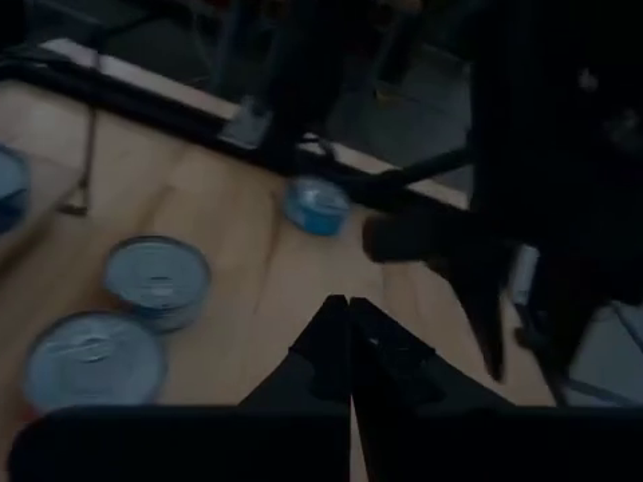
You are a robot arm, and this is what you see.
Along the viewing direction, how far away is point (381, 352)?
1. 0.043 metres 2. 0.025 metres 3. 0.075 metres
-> 3. 0.075 metres
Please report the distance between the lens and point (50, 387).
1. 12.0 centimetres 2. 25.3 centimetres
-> 2. 25.3 centimetres
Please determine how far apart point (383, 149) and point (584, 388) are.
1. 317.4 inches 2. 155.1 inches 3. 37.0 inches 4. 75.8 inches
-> 4. 75.8 inches
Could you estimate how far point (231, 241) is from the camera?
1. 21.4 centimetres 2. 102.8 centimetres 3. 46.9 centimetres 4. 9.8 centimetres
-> 3. 46.9 centimetres
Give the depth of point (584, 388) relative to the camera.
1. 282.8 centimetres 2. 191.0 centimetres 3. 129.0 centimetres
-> 2. 191.0 centimetres
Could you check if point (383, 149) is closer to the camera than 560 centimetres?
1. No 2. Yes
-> 2. Yes
